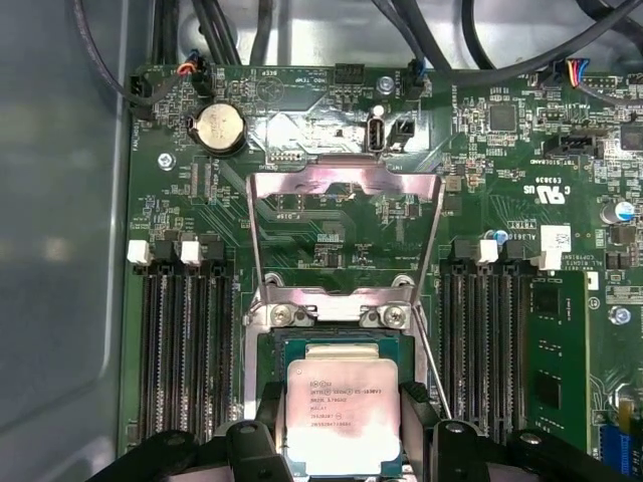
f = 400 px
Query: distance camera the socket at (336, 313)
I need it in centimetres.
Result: 16.3
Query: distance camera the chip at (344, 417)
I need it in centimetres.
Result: 15.3
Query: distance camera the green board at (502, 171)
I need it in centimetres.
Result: 17.3
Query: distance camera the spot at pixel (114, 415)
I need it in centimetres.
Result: 16.3
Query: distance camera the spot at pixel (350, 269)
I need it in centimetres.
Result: 16.9
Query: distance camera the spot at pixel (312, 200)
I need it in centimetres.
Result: 17.1
